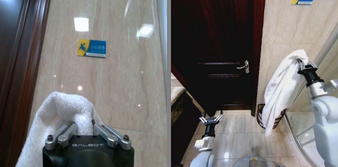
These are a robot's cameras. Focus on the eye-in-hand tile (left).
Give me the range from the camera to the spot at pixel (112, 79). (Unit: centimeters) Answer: 48.2 cm
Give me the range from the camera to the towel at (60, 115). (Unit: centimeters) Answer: 18.5 cm
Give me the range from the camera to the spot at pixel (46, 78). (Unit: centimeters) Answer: 48.4 cm
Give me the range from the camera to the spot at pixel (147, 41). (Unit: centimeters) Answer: 52.7 cm
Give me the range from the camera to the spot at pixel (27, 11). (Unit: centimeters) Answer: 66.0 cm
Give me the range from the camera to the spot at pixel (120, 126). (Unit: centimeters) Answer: 43.6 cm
